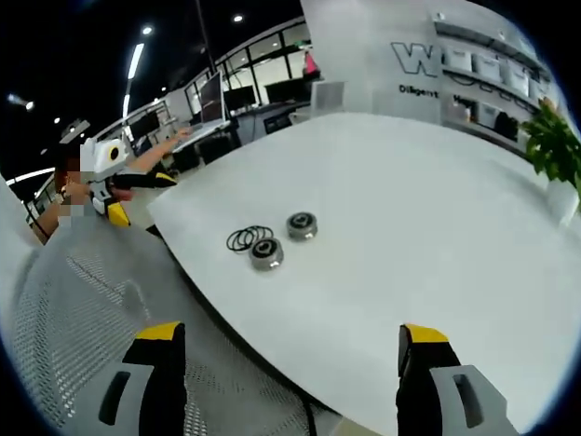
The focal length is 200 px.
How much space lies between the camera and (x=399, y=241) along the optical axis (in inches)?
8.88

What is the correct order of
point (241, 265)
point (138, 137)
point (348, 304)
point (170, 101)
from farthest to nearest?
point (170, 101), point (138, 137), point (241, 265), point (348, 304)

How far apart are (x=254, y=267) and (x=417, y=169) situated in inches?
15.78

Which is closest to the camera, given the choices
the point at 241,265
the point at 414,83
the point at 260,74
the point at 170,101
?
the point at 241,265

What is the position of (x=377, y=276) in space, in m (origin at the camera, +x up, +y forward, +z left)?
(-0.063, 0.194, -0.096)

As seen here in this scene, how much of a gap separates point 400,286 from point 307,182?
27.2 centimetres

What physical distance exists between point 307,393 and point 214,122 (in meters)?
0.949

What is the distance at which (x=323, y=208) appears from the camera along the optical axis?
1.022 feet

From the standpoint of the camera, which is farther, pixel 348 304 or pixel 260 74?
pixel 260 74

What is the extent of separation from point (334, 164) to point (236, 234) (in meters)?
0.280

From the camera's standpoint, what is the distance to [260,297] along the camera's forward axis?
202 mm

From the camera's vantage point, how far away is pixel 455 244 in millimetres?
196

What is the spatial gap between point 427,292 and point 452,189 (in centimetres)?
26.1

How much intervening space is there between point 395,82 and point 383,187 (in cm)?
241.8

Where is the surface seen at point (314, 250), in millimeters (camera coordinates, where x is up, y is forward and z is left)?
(-40, 244, -30)

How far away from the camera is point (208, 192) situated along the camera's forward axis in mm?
457

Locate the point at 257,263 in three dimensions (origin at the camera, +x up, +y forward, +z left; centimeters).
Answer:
(-5.3, 22.6, 3.9)

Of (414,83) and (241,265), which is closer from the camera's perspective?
(241,265)

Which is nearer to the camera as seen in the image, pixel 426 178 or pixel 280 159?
pixel 426 178

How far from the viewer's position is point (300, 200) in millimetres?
342

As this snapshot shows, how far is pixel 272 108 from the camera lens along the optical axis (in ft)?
6.999

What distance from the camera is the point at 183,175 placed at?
323.4 centimetres

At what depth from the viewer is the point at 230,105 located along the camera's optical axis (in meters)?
2.395
